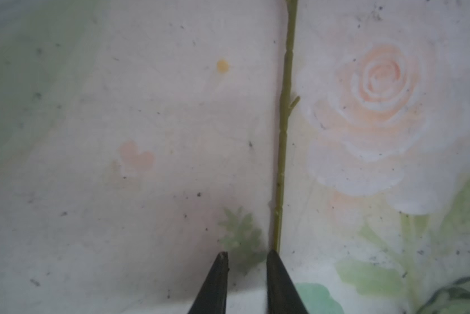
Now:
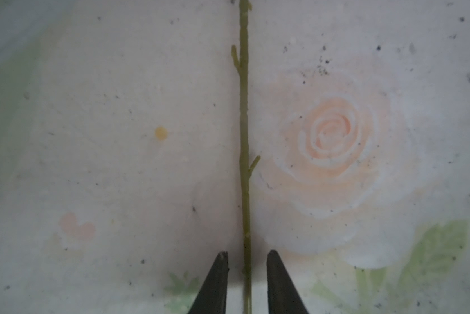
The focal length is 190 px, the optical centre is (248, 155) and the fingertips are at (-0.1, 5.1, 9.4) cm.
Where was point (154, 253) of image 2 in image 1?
[210, 186]
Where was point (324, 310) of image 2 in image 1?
[370, 254]
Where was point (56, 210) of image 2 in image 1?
[117, 137]
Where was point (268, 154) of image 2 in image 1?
[323, 94]
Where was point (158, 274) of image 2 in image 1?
[213, 209]
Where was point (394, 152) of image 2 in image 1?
[439, 100]
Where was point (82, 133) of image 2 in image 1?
[147, 61]
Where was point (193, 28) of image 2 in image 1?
out of view
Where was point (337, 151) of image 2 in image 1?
[387, 96]
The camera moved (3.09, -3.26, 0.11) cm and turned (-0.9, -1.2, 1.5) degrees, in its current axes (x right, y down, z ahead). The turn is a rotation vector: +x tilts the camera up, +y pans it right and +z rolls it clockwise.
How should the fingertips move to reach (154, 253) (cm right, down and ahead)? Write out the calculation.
Match in image 1: (210, 186)
Lens distortion: small
Without the rotation = (210, 186) rotated by (0.9, 1.2, -1.5) degrees = (215, 184)
Disparity in y = 184 − 253 = -69 px
Pixels from centre = 184 − 155 = 29 px
Depth = (focal length × move down − pixels from centre × move ahead) / disparity = (190 × (-3.26) − 29 × 0.11) / (-69) = (-619.4 − 3.19) / (-69) = -622.59 / (-69) = 9.0 cm
Right of the camera ≈ -4.5 cm
Down from the camera ≈ 4.4 cm
Offset = (right, down, depth) − fingertips = (-4.5, 4.4, 9.0) − (-0.1, 5.1, 9.4) = (-4.4, -0.7, -0.4) cm
Between the fingers? maybe
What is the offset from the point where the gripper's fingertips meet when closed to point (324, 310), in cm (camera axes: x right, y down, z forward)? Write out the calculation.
Match in image 1: (370, 254)
Lens distortion: small
Without the rotation = (370, 254) rotated by (0.9, 1.2, -1.5) degrees = (377, 248)
Disparity in y = 248 − 310 = -62 px
Pixels from centre = 248 − 155 = 93 px
Depth = (focal length × move down − pixels from centre × move ahead) / disparity = (190 × (-3.26) − 93 × 0.11) / (-62) = (-619.4 − 10.23) / (-62) = -629.63 / (-62) = 10.2 cm
Right of the camera ≈ 4.1 cm
Down from the camera ≈ 7.8 cm
Offset = (right, down, depth) − fingertips = (4.1, 7.8, 10.2) − (-0.1, 5.1, 9.4) = (4.2, 2.7, 0.8) cm
Between the fingers? no
